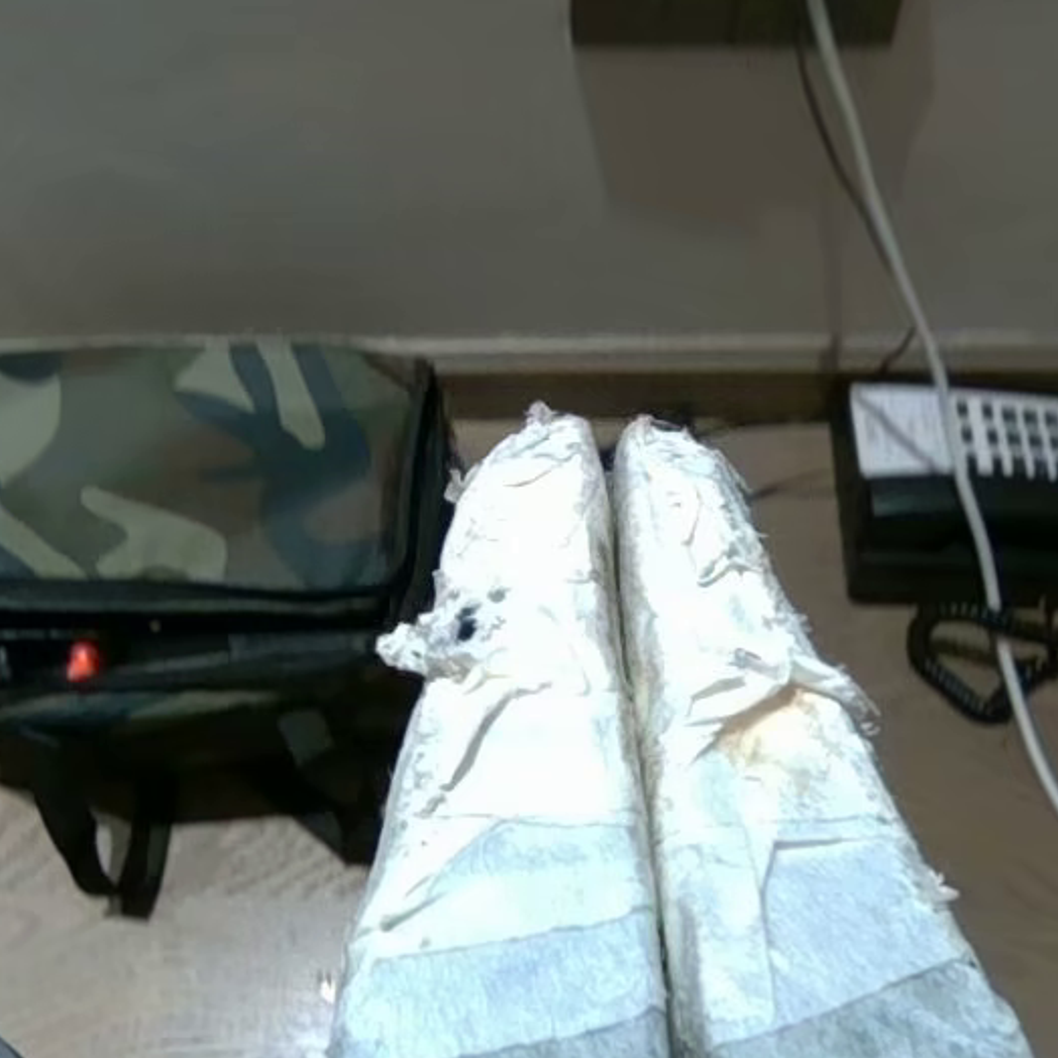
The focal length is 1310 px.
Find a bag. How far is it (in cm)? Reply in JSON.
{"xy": [150, 509], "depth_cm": 74.1}
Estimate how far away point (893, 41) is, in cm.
72.7
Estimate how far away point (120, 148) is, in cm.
80.5
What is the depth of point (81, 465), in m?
0.758
